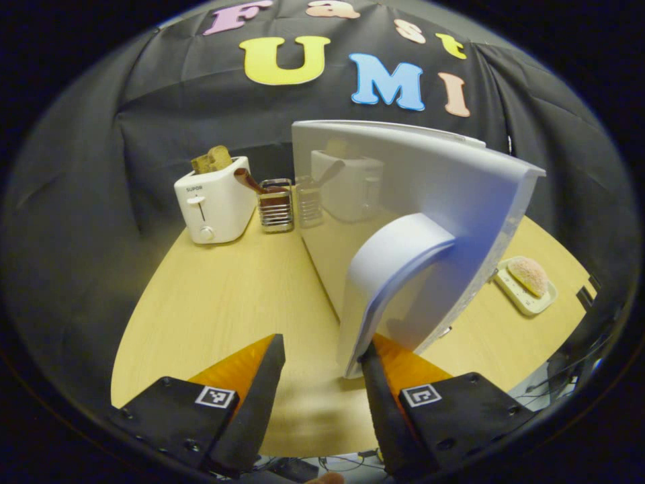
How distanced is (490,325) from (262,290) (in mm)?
387

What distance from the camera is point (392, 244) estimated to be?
0.076 m

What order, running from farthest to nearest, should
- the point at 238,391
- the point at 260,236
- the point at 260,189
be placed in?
the point at 260,236 → the point at 260,189 → the point at 238,391

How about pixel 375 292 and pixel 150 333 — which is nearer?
pixel 375 292

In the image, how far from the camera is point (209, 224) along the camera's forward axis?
414mm

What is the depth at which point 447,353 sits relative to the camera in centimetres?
21.5

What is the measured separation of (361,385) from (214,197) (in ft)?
1.429

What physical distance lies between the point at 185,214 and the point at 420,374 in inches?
19.35

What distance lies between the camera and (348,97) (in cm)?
67.7

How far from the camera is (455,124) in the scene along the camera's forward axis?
2.615ft

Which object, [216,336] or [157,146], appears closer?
[216,336]

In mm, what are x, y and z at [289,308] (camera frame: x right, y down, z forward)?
(-48, 112, 302)

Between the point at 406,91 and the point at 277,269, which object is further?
the point at 406,91

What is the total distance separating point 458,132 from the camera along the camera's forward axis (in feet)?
2.690

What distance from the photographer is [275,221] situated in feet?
1.545

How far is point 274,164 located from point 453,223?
80.9 cm

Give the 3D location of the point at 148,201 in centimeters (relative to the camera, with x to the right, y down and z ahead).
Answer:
(-71.6, -19.5, 65.4)

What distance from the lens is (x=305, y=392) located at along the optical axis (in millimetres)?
186

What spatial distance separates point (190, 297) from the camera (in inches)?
12.11

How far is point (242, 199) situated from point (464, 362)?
55.2 centimetres

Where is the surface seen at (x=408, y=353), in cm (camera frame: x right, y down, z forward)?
(4.9, 7.2, 10.0)

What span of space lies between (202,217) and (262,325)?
0.288m

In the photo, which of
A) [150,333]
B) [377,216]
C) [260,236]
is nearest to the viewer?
[377,216]
